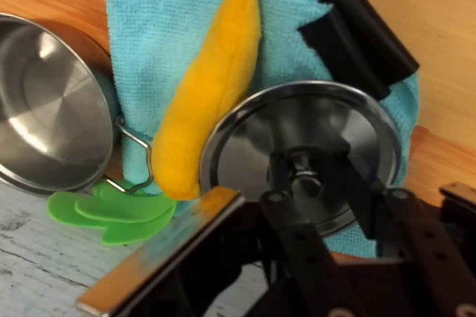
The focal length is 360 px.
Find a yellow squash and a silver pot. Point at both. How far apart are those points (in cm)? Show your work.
Yellow squash: at (213, 86), depth ~ 14.8 cm
Silver pot: at (35, 120), depth ~ 21.1 cm
Offset in the image plane ~ 11.3 cm
Depth offset = 21.1 - 14.8 = 6.3 cm
Distance = sqrt(offset in the image plane**2 + depth offset**2) = sqrt(11.3**2 + 6.3**2) = 12.9 cm
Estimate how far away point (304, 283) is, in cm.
7.7
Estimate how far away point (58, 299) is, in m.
0.156
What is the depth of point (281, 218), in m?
0.107
